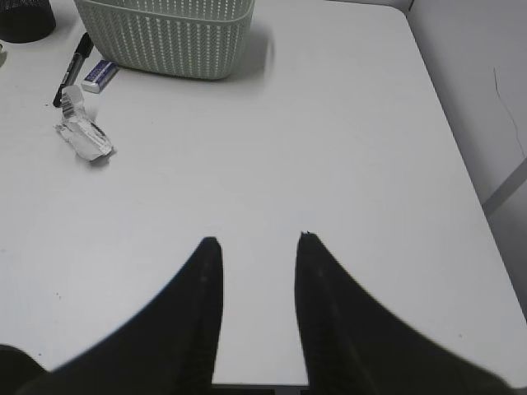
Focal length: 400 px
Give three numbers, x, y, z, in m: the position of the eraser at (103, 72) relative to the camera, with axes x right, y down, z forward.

(-0.196, -0.133, 0.492)

